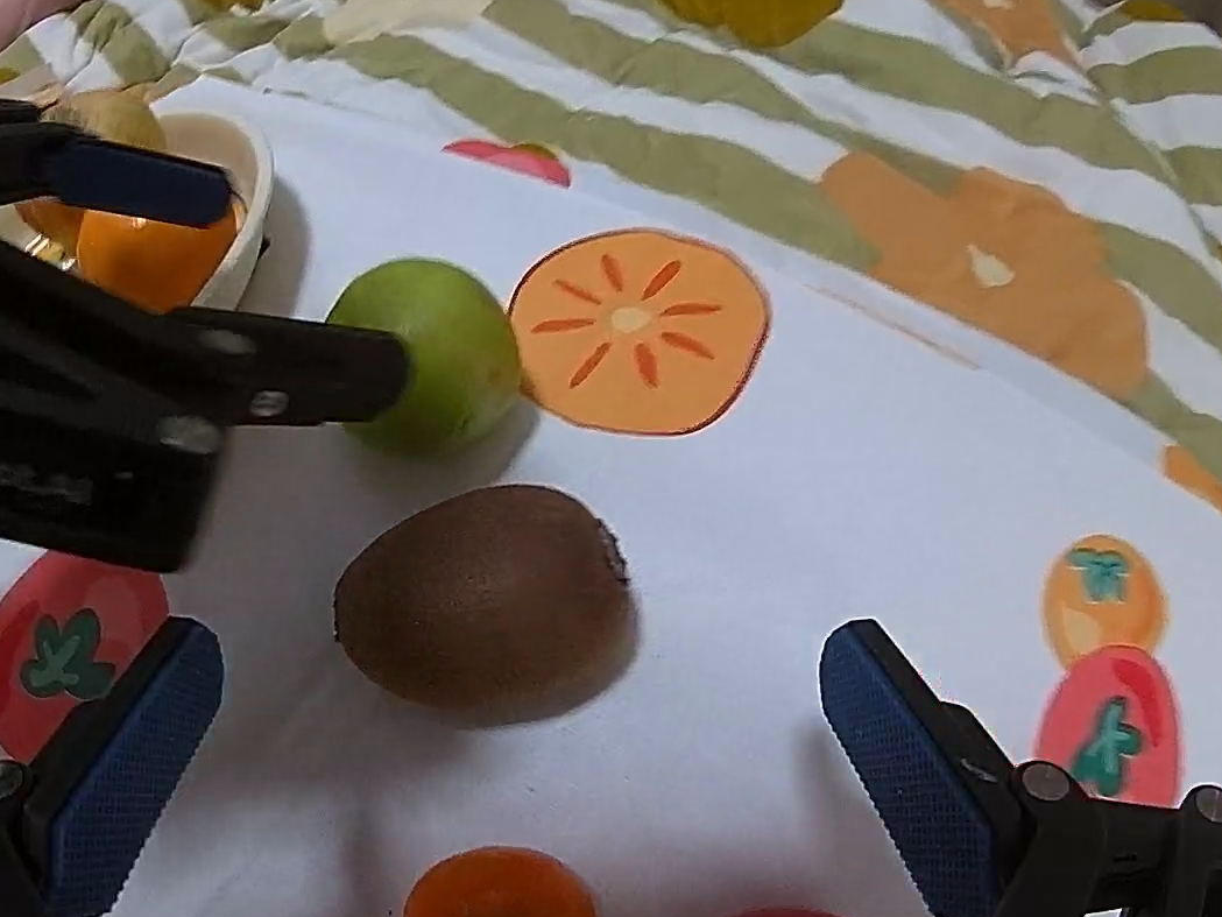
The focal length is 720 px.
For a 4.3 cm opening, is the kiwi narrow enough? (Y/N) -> N
